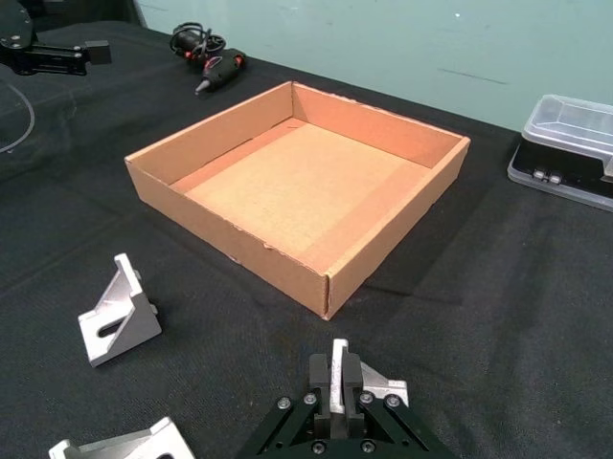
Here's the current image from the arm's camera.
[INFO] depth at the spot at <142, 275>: 0.258 m
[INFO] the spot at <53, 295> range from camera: 0.246 m
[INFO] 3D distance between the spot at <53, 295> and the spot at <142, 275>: 0.056 m
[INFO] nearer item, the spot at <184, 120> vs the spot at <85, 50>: the spot at <85, 50>
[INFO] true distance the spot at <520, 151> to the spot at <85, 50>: 0.388 m
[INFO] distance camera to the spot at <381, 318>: 0.233 m
